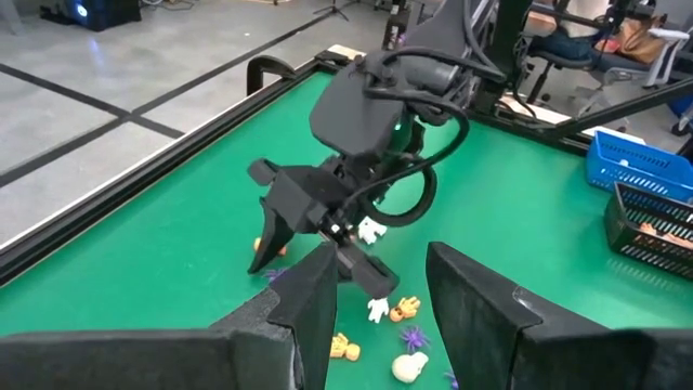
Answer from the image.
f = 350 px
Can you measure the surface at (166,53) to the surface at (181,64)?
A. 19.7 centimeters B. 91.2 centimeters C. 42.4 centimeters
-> A
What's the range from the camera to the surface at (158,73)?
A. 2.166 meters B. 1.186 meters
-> A
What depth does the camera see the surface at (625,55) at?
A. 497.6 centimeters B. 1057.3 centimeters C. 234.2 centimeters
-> C
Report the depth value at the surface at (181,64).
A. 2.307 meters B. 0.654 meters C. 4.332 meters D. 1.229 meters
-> A
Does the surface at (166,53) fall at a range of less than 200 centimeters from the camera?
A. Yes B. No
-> B
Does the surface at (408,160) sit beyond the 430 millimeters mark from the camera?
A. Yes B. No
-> B
